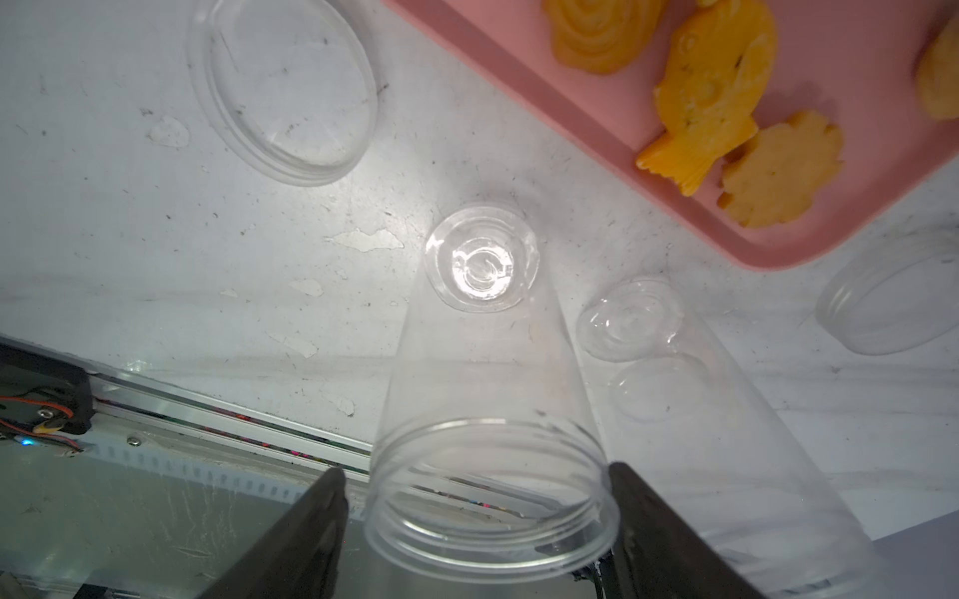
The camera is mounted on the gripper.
fingertip-to-pink plastic tray near (850, 44) displacement - Right 13.7 centimeters, up 10.9 centimeters, forward 8.7 centimeters
